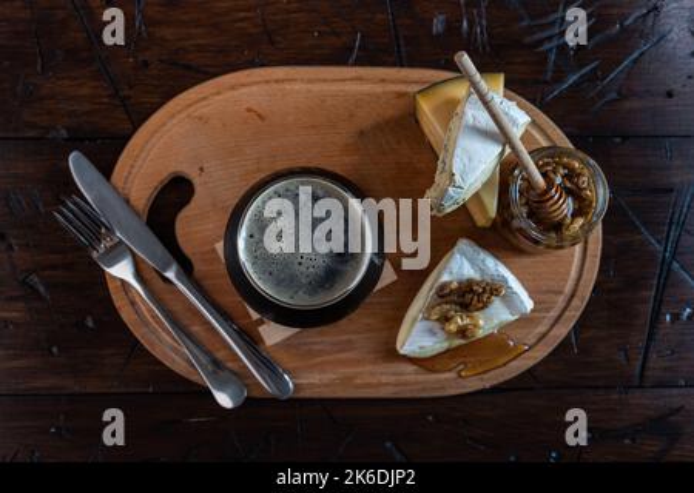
Would the white cheese at (461, 270) go between two walls 5 in apart? Yes or no?
Answer:
Yes
Would the oval wooden tray at (358, 151) go between two walls 20 in apart? Yes or no?
Answer:
Yes
From the image, estimate how long the table knife at (175, 271) really is. [inches] Roughly is fine. Just the number.
Answer:
9
Q: distance between the white cheese at (461, 270) and the table knife at (175, 271) (inches)? Roughly is fine. Just the number.
Answer:
7
i need the depth for the white cheese at (461, 270)
[inches] Roughly is fine. Just the number.
Answer:
29
Can you estimate how long the white cheese at (461, 270) is (inches)? Roughly is fine. Just the number.
Answer:
3
Compute the depth of the metal fork at (128, 273) in camera coordinates. [inches] Roughly is fine. Just the number.
Answer:
29
